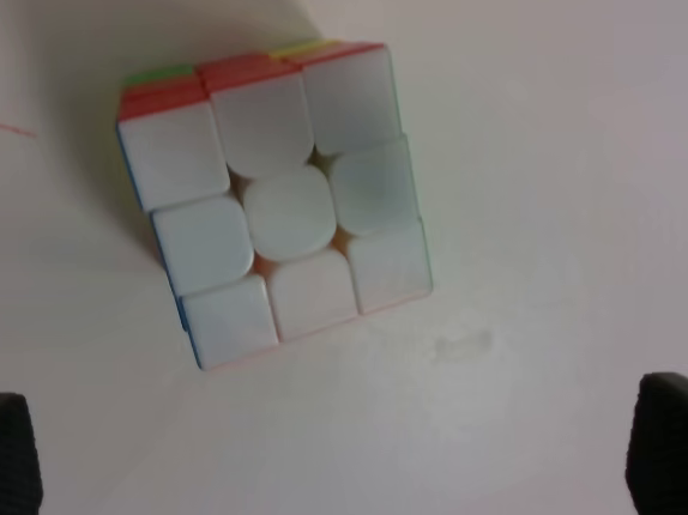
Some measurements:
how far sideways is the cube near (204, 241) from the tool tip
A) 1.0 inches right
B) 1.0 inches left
B)
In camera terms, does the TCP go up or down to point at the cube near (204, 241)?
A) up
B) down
A)
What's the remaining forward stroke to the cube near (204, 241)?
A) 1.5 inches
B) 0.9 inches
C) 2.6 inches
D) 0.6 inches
A)
